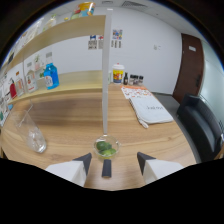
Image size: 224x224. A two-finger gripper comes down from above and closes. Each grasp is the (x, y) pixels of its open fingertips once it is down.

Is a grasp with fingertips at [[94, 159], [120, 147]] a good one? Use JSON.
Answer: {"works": true}

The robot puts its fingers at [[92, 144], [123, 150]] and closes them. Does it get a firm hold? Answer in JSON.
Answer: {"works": true}

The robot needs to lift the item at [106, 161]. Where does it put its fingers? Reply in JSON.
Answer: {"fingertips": [[92, 148], [119, 158]]}

